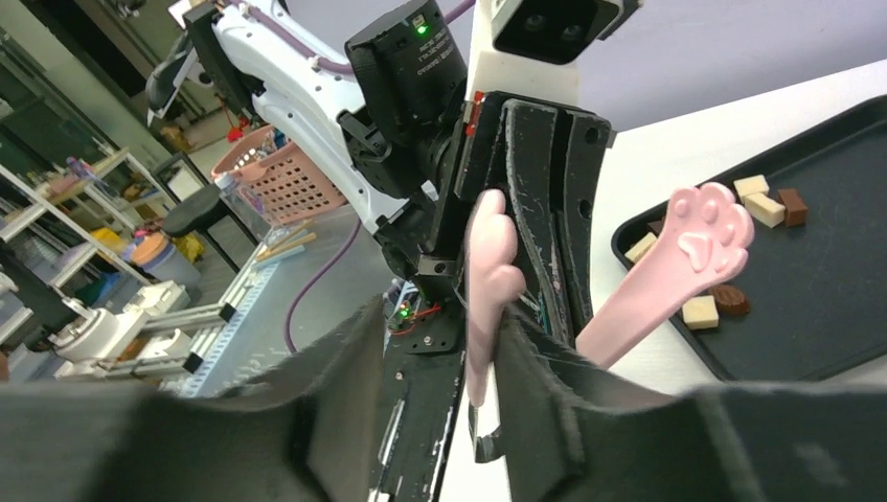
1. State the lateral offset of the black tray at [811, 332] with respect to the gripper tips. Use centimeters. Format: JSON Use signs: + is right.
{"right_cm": 30.2}
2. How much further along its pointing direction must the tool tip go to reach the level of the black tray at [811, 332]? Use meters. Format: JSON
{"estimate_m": 0.098}
